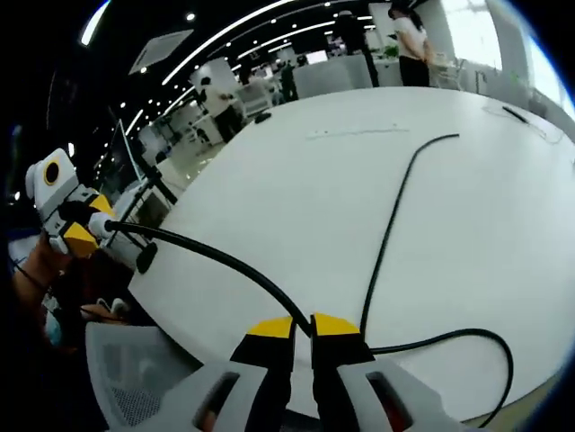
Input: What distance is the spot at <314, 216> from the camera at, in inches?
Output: I'd estimate 12.2in.
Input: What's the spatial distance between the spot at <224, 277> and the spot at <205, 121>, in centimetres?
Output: Roughly 422.7cm in a straight line.
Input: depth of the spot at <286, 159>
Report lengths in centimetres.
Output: Maybe 47.7cm.
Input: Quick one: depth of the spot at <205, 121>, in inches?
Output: Approximately 131.9in.
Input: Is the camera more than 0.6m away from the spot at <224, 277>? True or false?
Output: False.
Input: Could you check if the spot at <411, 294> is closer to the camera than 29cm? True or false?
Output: True.
